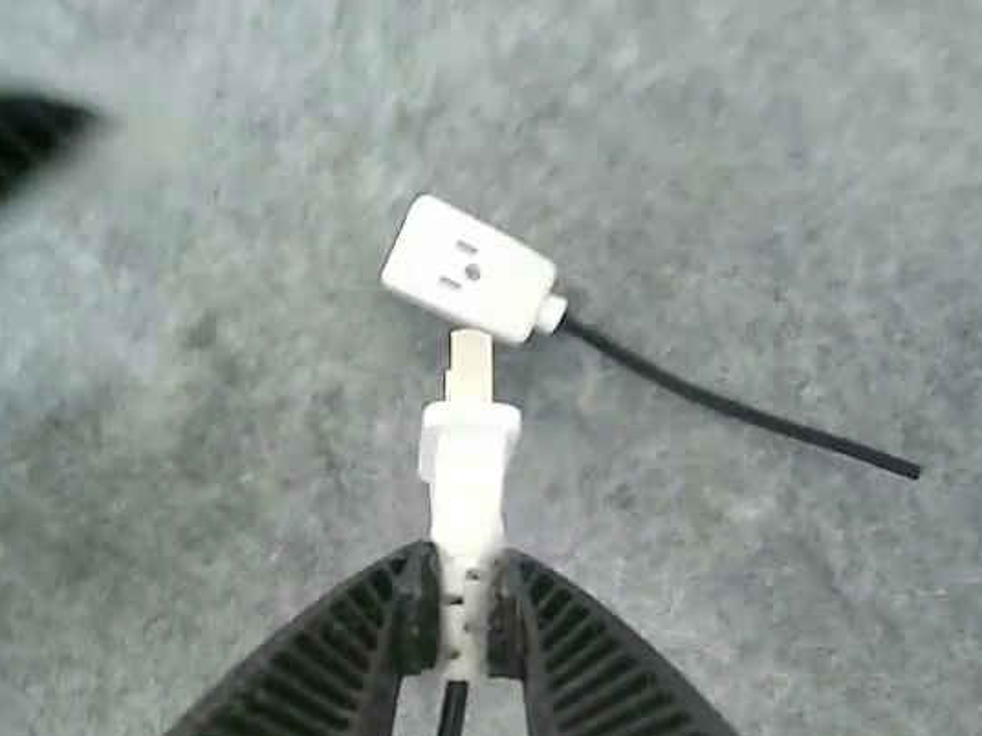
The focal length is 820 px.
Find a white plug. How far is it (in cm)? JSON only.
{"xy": [462, 270], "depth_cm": 25.5}
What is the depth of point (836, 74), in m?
0.28
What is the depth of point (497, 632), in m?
0.13
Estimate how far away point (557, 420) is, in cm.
27.9
